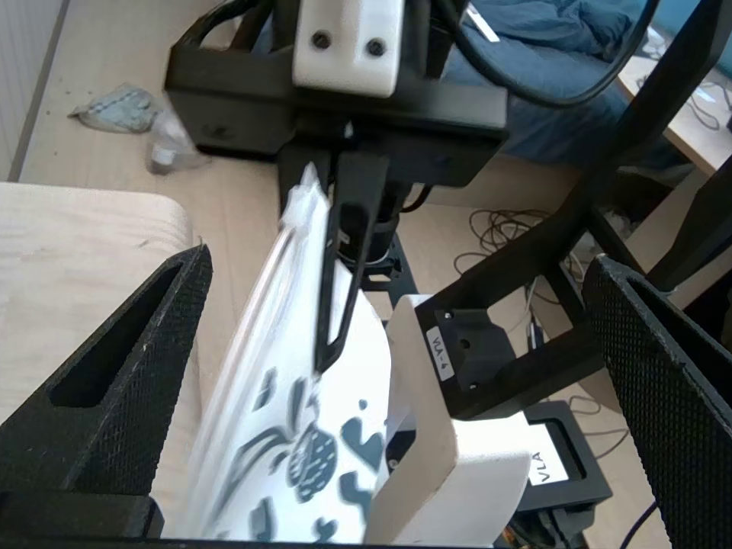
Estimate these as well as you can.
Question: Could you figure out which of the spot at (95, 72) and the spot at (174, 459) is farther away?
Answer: spot at (95, 72)

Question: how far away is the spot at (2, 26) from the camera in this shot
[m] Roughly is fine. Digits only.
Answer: 1.3

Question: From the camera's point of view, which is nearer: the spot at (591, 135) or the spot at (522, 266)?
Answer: spot at (522, 266)

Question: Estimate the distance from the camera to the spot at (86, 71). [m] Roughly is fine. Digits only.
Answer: 1.8

